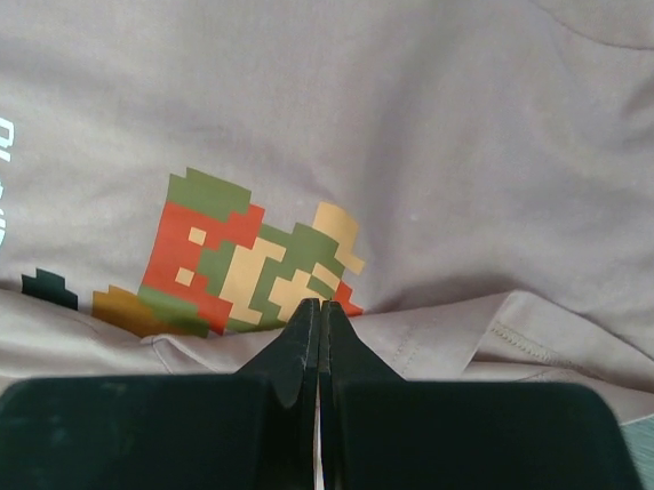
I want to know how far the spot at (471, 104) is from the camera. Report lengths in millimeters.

It's roughly 162 mm from the lens.

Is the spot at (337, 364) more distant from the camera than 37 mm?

Yes

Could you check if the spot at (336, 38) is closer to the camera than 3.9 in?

No

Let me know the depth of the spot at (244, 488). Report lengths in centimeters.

I'd say 3.3 cm.

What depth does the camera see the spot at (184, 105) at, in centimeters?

That's 17.9 cm.

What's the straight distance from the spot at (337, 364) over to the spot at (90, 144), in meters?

About 0.158 m.

